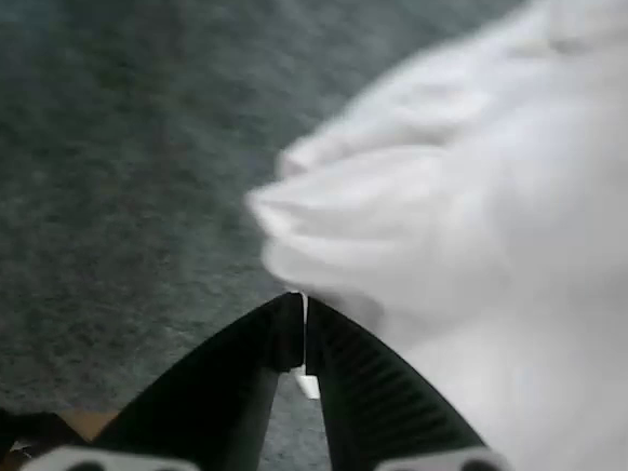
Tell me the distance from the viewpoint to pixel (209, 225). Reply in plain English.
The camera is separated from pixel (209, 225) by 0.163 metres.
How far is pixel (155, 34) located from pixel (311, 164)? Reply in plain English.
The actual distance between pixel (155, 34) and pixel (311, 164) is close to 0.055 metres.
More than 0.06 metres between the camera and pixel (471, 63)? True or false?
True
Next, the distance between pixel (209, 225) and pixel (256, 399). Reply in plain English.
distance from pixel (209, 225) to pixel (256, 399) is roughly 0.078 metres
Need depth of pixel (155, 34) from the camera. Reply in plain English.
The range from the camera to pixel (155, 34) is 0.132 metres.
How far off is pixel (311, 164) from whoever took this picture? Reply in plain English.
Measured from the camera, pixel (311, 164) is 0.146 metres away.
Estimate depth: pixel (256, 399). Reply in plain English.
Seen from the camera, pixel (256, 399) lies at a depth of 0.098 metres.
